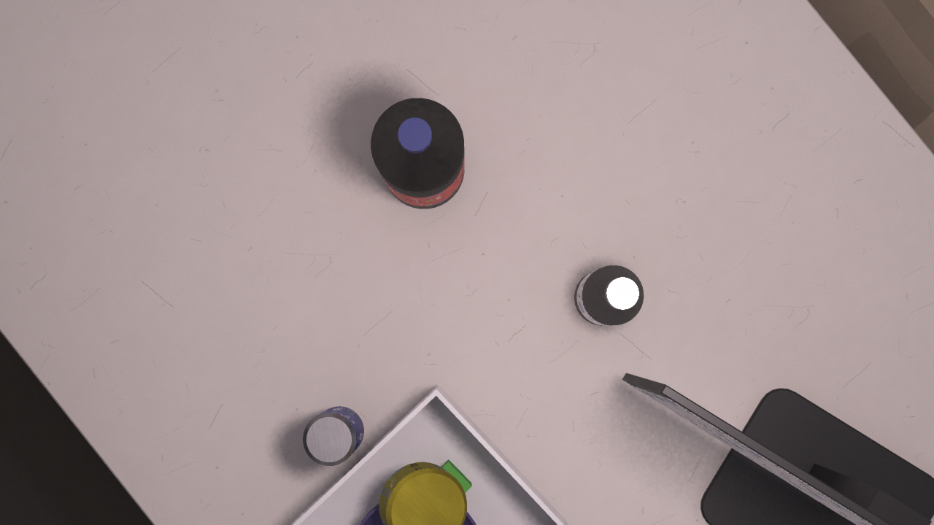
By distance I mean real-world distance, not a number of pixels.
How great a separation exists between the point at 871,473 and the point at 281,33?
794 mm

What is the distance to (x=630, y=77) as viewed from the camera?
173.5cm

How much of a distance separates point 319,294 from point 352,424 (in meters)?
0.189

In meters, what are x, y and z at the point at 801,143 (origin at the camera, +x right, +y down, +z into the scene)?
(0.363, -0.129, 1.733)

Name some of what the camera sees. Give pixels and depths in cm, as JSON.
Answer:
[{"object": "bottle", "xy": [609, 296], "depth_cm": 149.5}]

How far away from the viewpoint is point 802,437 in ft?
5.610

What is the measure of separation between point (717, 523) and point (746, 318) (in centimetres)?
22.2

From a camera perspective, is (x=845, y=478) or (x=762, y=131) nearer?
(x=845, y=478)

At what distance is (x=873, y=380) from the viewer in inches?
67.81

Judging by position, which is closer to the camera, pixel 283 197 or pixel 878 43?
pixel 283 197

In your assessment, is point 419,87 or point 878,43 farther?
point 878,43

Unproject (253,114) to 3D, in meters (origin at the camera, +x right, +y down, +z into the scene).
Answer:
(-0.232, -0.160, 1.734)

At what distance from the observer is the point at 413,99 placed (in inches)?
58.93

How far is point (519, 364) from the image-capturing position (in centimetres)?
172.3

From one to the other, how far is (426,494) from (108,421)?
0.373m

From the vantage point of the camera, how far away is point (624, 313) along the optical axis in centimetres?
156.1

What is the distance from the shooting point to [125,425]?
1720 millimetres

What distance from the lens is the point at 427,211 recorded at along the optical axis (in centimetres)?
173.0
